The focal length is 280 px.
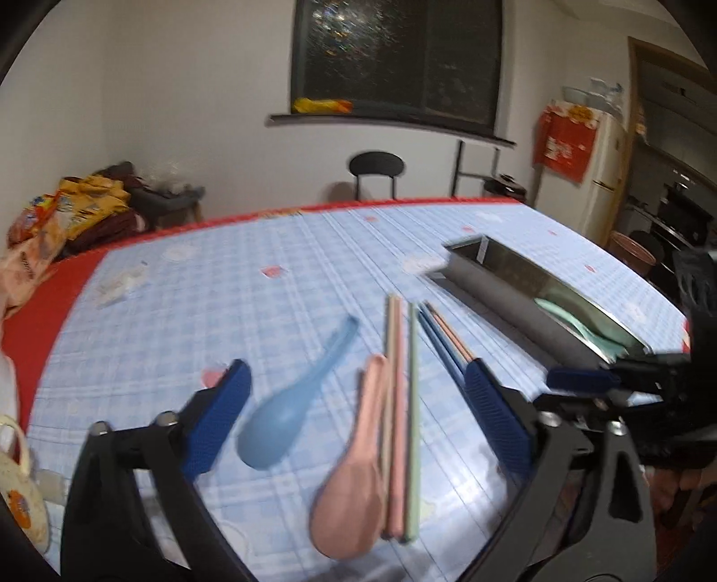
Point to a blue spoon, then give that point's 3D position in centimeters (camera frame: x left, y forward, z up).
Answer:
(287, 412), at (4.6, 16.1, -8.1)

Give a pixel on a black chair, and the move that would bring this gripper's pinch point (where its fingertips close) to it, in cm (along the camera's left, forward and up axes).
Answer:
(377, 170), offset (-7.8, 96.9, 52.9)

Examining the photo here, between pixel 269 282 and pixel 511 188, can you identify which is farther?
pixel 511 188

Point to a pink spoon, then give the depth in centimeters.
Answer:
[354, 488], 12.2 centimeters

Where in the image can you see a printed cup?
(18, 493)

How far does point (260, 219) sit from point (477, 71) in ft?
5.842

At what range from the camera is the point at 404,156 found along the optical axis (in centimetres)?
130.1

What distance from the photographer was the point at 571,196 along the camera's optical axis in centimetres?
139.1

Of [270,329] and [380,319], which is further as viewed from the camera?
[380,319]

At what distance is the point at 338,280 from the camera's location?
320 mm

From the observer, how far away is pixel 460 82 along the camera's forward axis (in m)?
1.277

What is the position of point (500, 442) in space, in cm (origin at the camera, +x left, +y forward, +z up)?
(-4.7, 7.2, -5.2)

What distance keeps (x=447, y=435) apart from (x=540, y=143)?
2.183 metres

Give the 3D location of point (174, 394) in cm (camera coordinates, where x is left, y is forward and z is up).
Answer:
(14.6, 17.2, -8.5)

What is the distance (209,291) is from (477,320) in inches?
11.78

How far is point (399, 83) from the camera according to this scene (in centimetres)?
117.0

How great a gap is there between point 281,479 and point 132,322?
235mm

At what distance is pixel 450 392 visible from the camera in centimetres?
19.8

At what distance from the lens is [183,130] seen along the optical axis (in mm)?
824

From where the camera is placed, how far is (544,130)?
140.8cm

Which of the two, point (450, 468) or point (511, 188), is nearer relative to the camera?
point (450, 468)
